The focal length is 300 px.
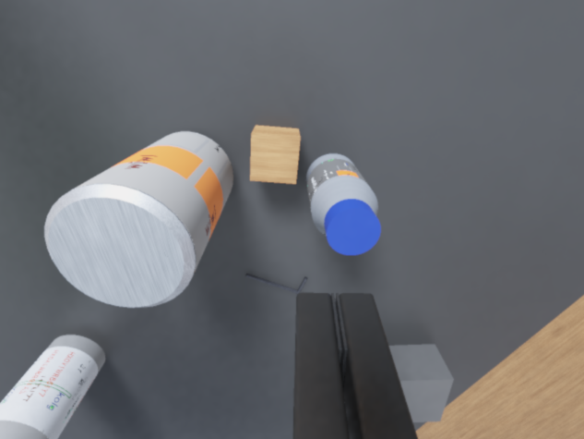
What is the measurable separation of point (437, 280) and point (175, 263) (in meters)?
0.26

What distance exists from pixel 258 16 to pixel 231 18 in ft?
0.06

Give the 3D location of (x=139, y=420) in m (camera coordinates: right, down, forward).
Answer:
(-0.197, 0.260, 0.390)

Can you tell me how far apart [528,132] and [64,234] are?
0.31m

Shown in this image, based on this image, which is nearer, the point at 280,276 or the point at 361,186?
the point at 361,186

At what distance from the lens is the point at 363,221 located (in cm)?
16.5

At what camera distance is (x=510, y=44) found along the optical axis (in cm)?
20.7

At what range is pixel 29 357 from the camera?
335 millimetres

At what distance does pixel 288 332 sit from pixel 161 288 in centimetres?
21.0

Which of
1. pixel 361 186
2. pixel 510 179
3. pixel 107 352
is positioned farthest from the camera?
pixel 107 352

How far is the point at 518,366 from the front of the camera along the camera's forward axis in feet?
4.21

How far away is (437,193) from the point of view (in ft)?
0.84

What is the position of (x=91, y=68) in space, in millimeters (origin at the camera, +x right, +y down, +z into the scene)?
(-139, -104, 209)

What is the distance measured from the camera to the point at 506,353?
345 mm

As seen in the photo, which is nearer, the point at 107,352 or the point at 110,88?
the point at 110,88

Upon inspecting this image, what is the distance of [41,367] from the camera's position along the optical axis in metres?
0.29

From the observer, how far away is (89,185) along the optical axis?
12.4 cm
